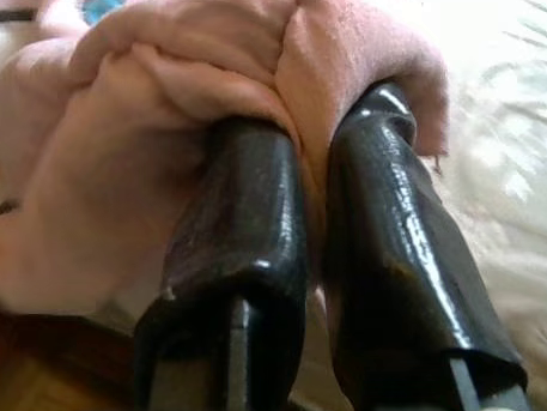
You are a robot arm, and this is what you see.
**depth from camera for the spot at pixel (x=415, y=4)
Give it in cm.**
54.1 cm.

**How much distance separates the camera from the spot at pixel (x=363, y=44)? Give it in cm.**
7.6 cm.

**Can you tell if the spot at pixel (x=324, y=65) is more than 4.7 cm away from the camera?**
Yes.

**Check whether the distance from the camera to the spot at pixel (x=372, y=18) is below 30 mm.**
No.

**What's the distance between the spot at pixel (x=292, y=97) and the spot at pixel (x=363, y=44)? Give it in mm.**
15 mm.

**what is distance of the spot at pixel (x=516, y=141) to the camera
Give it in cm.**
46.7 cm.

